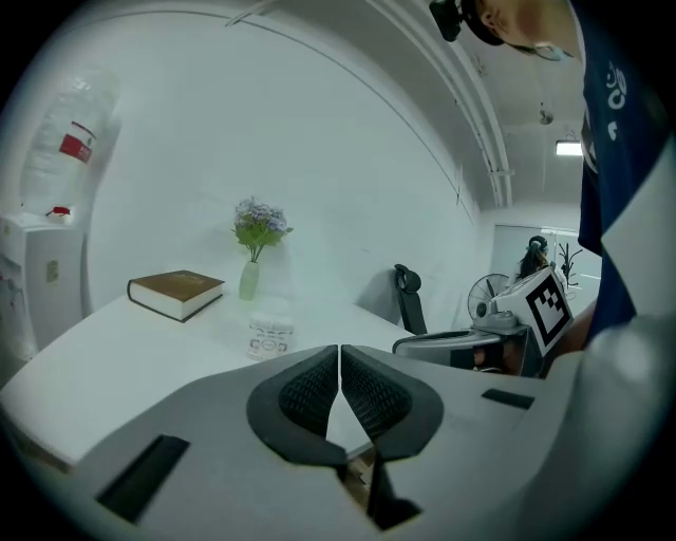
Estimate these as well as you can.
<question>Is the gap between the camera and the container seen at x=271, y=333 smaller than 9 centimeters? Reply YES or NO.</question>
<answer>NO.</answer>
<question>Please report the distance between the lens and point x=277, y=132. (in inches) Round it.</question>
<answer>The depth is 21 inches.</answer>
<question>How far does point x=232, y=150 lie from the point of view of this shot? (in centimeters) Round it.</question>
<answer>Roughly 47 centimeters.</answer>
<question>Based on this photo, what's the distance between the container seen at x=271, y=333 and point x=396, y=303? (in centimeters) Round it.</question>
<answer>My estimate is 109 centimeters.</answer>
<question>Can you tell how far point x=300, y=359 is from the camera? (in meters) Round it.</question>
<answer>Roughly 0.08 meters.</answer>
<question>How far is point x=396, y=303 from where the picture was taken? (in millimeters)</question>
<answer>It's roughly 1162 millimeters from the lens.</answer>
